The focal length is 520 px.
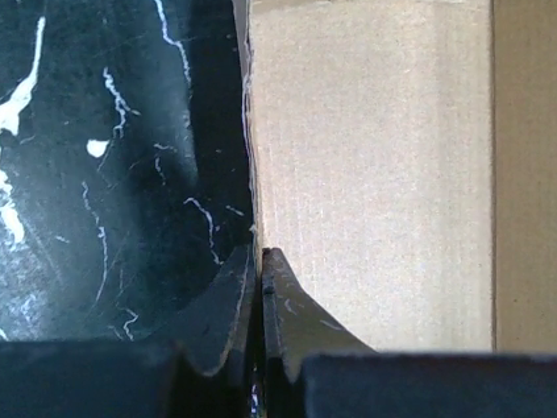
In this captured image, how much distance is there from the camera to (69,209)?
152 mm

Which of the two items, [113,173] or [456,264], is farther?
[456,264]

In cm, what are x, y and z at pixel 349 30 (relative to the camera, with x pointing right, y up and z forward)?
(2.2, 5.6, 16.1)

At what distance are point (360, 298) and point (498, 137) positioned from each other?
2.90 inches

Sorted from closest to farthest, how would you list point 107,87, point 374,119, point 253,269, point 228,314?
point 228,314
point 253,269
point 107,87
point 374,119

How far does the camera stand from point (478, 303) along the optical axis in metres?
0.19

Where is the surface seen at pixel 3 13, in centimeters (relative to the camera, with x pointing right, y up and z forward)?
(-7.7, 5.4, 13.8)

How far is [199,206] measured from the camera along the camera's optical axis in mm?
162

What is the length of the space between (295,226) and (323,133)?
0.03 meters

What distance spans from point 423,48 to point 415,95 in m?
0.02

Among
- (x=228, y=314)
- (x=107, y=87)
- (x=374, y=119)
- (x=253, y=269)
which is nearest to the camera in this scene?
(x=228, y=314)

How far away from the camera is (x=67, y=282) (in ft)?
0.51

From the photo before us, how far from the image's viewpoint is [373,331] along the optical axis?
0.600ft

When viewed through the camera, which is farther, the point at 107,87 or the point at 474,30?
the point at 474,30

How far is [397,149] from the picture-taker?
17.3 centimetres

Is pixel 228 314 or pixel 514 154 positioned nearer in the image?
pixel 228 314

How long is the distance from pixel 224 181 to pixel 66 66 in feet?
0.19

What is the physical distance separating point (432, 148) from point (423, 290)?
5.0 centimetres

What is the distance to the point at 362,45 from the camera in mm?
163

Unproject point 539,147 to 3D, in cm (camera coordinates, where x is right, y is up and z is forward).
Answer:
(8.3, 2.0, 16.5)

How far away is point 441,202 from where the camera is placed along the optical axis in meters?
0.18

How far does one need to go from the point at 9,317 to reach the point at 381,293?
4.72 inches

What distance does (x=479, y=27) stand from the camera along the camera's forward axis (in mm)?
172
